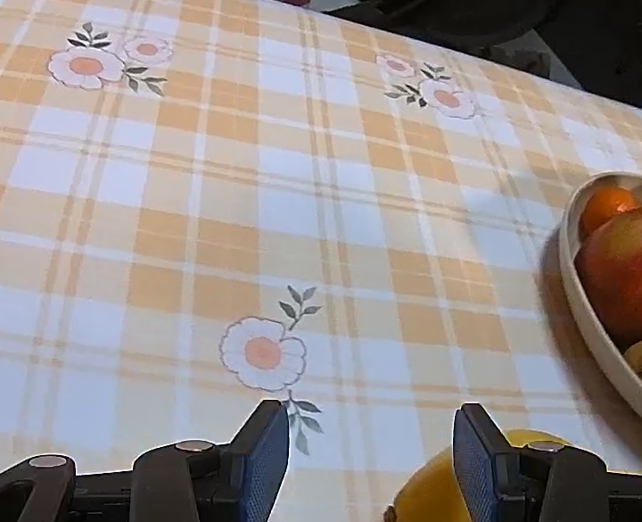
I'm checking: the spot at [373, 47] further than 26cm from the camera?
yes
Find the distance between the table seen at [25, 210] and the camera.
23.8cm
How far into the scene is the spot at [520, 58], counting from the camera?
145.8cm
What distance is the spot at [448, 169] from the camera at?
34.3cm
